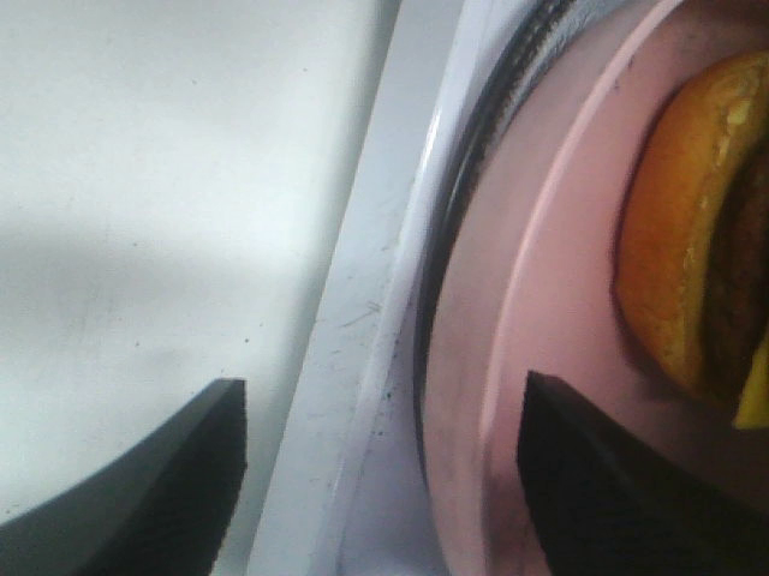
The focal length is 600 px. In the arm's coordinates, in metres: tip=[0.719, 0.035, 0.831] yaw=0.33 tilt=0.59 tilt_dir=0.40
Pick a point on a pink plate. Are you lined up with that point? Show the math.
Pink plate: pixel (661, 41)
Going straight down, the gripper lands at: (248, 308)
Offset right in the image ~ 0.106 m
Offset up in the image ~ 0.075 m
Image right, in the arm's axes = (cos(yaw), sin(yaw)) = (cos(0.33), sin(0.33)) = (0.946, 0.324)
Image up, in the arm's axes = (-sin(yaw), cos(yaw)) = (-0.324, 0.946)
Move = offset right * image right + offset up * image up = 0.106 * (0.946, 0.324) + 0.075 * (-0.324, 0.946) = (0.076, 0.105) m
Target = tip + move = (0.719, 0.035) + (0.076, 0.105) = (0.795, 0.140) m
Length of the move = sqrt(0.076**2 + 0.105**2) = 0.130 m
Lined up (within 0.02 m)? 0.130 >= 0.02, so no
